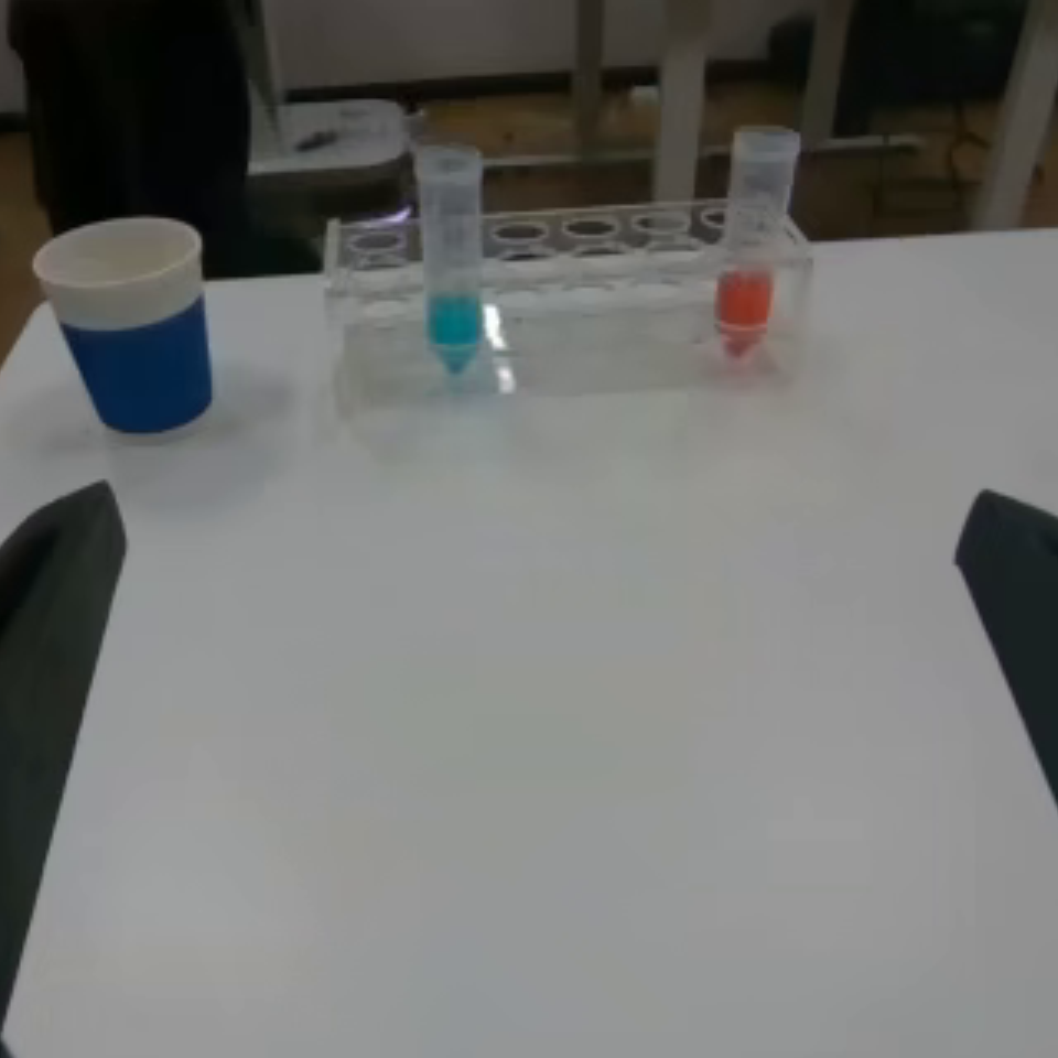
In a list sorted by decreasing x-coordinate, would an object exactly at the image centre come after or before the blue-and-white paper cup?
[A] before
[B] after
A
If this picture were rotated 90 degrees counterclockwise, which of the blue-and-white paper cup or the blue-liquid tube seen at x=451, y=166 would be further left?
[A] the blue-and-white paper cup
[B] the blue-liquid tube
B
Seen from the camera, does reaching the blue-liquid tube from its left put the hand between the blue-and-white paper cup and the blue-liquid tube?
[A] no
[B] yes
B
